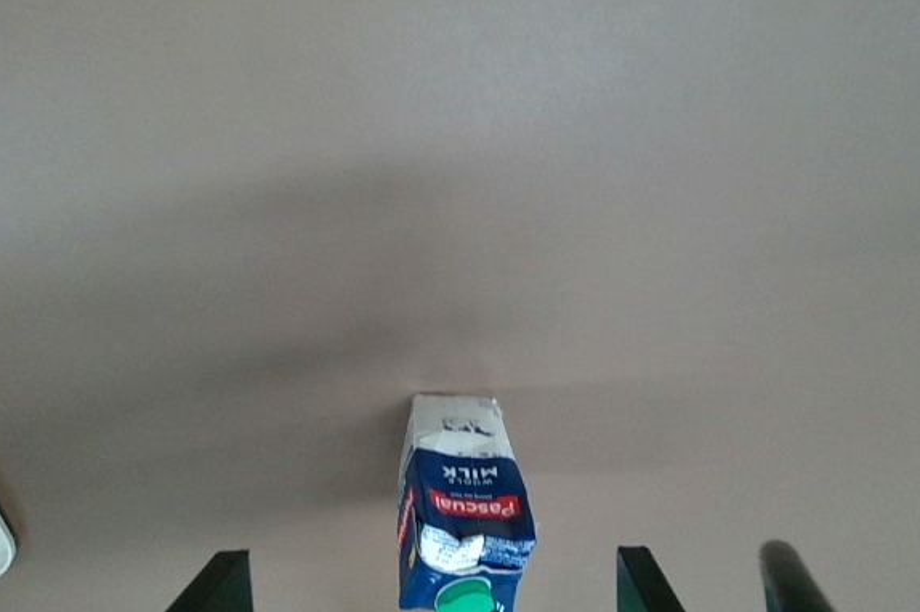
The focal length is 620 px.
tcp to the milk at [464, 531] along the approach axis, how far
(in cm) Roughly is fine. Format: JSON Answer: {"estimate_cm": 18}
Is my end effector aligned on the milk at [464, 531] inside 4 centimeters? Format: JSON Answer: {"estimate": false}
